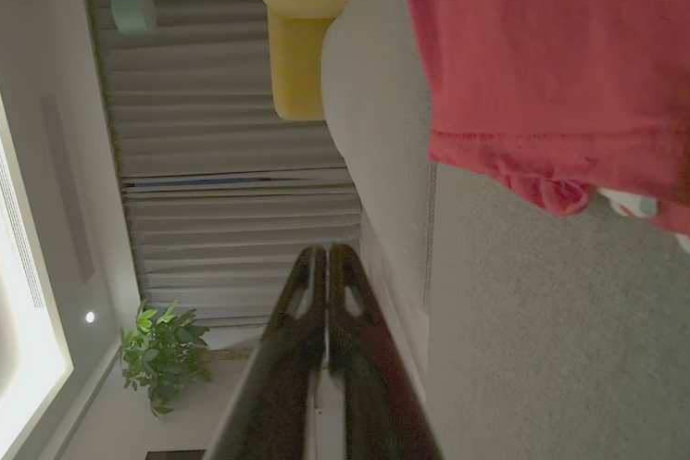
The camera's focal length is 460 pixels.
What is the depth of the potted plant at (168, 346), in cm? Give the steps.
Real size ≈ 69.0 cm
Endpoints: (125, 382), (197, 324)
Size in the image = sqrt((197 - 125)^2 + (382 - 324)^2) = 92 px
Distance = focal length * real size / size in the image = 460 * 69.0 / 92 = 345.0 cm
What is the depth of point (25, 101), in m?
2.985
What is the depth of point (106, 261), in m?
3.939
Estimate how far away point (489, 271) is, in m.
0.268
